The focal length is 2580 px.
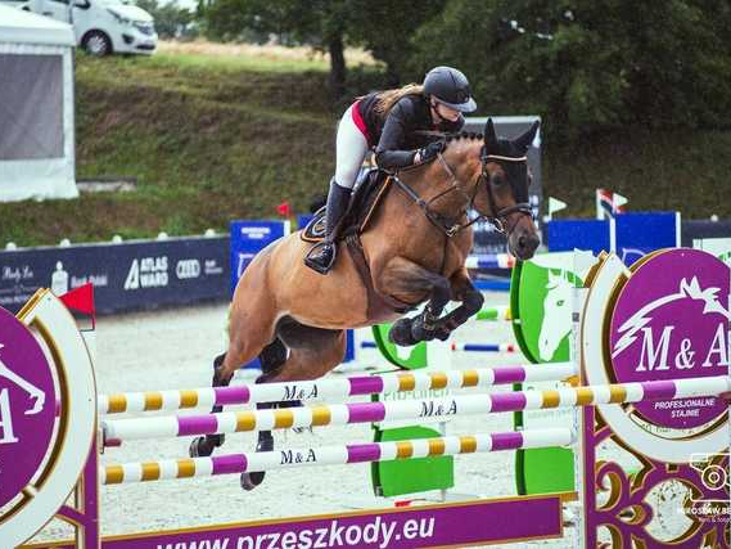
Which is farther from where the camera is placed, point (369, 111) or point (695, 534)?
point (369, 111)

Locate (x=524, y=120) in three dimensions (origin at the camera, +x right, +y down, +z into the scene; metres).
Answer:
(1.79, -1.73, 29.00)

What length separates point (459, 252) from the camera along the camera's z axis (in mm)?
11610

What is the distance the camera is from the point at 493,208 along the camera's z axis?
1085 cm

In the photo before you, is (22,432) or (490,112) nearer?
(22,432)

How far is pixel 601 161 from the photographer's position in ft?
177

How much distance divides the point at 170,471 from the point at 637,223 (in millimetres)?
10943

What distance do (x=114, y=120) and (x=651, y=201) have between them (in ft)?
35.4

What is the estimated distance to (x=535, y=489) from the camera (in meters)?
11.6

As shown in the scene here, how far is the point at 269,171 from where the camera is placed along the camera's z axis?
48.6 metres

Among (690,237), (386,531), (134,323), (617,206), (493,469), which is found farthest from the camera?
(690,237)

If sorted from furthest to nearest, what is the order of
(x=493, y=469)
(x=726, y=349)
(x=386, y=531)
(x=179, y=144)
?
(x=179, y=144) > (x=493, y=469) > (x=726, y=349) > (x=386, y=531)

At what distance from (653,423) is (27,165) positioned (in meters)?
27.8

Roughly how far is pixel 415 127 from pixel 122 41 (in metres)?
43.1

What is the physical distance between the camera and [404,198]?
11.7 meters

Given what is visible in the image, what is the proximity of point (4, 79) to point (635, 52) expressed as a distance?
19.5 metres

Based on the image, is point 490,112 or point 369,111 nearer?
point 369,111

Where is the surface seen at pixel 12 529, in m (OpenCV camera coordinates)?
(-0.99, 0.71, 7.23)

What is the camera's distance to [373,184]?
12.1m

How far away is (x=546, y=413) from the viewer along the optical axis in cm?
1290

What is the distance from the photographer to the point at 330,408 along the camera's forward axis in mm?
8398

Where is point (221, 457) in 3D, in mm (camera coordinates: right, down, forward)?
(-469, 595, 8414)

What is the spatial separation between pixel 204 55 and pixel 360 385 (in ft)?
176
